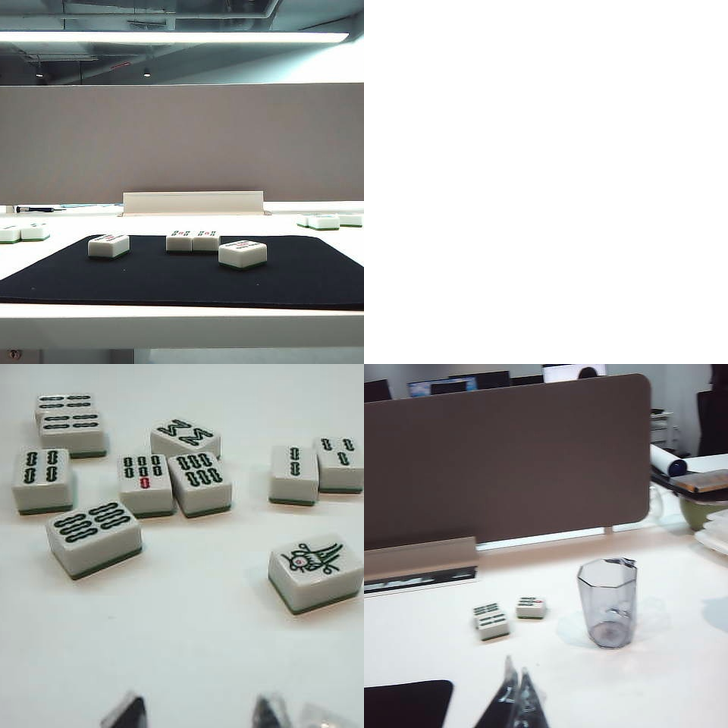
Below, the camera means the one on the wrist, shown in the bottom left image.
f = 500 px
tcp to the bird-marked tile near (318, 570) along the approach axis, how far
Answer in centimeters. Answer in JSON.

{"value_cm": 15.3}

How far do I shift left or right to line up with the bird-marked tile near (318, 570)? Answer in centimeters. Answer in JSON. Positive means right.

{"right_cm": 4.4}

